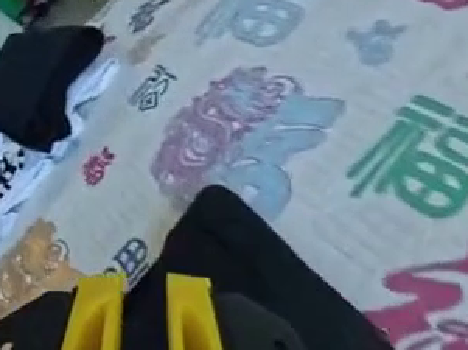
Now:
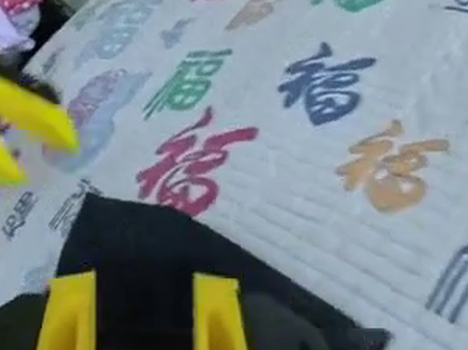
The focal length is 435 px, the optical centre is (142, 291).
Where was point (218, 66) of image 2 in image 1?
out of view
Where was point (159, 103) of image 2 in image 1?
[377, 177]
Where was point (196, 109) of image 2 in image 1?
[454, 229]
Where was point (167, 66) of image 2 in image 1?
[378, 105]
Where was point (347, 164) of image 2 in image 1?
out of view
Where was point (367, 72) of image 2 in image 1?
out of view
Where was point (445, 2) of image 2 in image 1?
out of view
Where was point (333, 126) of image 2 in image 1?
out of view
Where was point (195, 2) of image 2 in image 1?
out of view
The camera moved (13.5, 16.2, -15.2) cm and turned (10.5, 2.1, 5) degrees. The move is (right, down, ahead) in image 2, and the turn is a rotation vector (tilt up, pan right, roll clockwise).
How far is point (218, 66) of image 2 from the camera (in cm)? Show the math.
Same point in image 1: out of view, so can't triangulate
Depth ≈ 40.7 cm
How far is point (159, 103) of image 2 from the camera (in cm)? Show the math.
Same point in image 1: (377, 177)
Lens distortion: too large to triangulate
Depth ≈ 45.2 cm
